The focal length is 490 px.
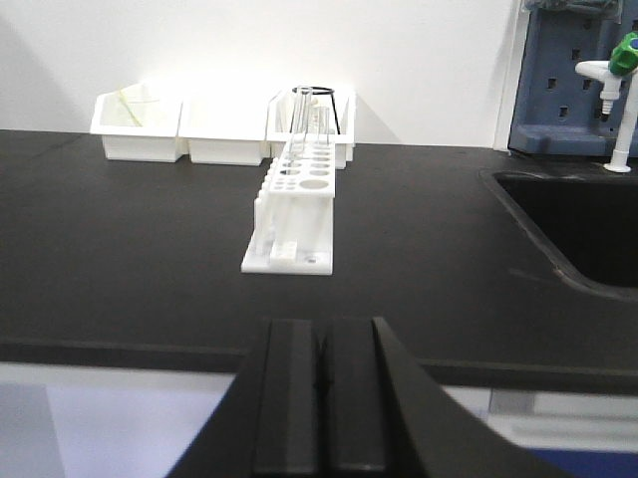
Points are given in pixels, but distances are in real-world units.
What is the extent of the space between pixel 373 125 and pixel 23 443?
0.897 metres

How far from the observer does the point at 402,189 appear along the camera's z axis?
0.811m

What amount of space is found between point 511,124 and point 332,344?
1058 millimetres

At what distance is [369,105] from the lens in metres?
1.074

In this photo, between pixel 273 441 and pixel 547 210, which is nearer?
pixel 273 441

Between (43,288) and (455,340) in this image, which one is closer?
(455,340)

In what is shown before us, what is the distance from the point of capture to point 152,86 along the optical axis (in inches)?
42.59

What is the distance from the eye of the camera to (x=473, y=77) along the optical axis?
41.02 inches

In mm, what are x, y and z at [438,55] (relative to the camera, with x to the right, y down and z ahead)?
(248, -349, 1030)

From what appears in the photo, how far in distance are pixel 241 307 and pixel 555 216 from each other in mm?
640

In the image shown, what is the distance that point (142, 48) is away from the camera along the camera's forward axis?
1056 mm

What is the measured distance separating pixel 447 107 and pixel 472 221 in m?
0.458

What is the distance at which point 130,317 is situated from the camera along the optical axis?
451 mm

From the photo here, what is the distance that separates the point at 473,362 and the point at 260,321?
0.613 feet

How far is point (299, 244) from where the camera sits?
0.548 m

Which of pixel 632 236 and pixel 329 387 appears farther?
pixel 632 236

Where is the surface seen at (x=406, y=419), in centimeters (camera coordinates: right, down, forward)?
(1.4, 3.1, 7.9)

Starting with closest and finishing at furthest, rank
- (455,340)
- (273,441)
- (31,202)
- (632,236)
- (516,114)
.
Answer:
(273,441), (455,340), (31,202), (632,236), (516,114)

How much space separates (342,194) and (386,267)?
0.804 ft

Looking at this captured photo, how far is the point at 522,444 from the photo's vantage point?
0.443 meters

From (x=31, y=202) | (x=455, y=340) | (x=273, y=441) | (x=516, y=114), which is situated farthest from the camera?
(x=516, y=114)

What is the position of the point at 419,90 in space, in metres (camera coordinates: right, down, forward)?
(0.215, -0.284, 1.057)

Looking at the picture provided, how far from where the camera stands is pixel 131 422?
962 millimetres
